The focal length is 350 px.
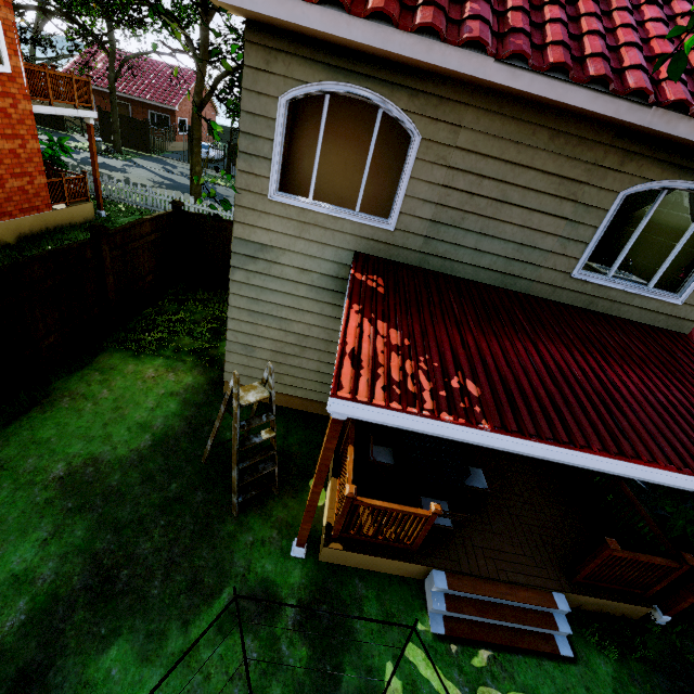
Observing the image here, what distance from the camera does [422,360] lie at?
3.87m

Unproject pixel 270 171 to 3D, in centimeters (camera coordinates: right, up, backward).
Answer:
(-113, 259, -514)

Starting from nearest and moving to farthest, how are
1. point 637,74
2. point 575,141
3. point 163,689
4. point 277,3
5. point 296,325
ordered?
point 163,689 < point 277,3 < point 637,74 < point 575,141 < point 296,325

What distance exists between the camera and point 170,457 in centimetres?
582

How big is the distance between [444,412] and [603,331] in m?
3.90

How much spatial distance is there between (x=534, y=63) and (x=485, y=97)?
67 centimetres

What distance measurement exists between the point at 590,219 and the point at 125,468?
8.13m

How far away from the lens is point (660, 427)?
3.85 m

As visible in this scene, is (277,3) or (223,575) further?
(223,575)

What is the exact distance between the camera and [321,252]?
571 cm

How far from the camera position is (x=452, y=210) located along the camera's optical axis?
5285mm

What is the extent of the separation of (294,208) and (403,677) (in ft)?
20.9

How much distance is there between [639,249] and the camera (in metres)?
7.38

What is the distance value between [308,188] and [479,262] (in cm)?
449

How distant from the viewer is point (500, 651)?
179 inches

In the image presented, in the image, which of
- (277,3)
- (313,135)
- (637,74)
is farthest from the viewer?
(313,135)

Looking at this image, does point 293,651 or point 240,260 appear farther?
point 240,260

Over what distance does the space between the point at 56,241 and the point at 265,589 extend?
13114mm

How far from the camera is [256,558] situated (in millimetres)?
4805

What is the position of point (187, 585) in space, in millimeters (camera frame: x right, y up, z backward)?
(-2013, -2996, -4367)

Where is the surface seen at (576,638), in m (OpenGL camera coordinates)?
(3.24, -4.11, -4.90)

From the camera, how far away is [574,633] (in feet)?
16.2
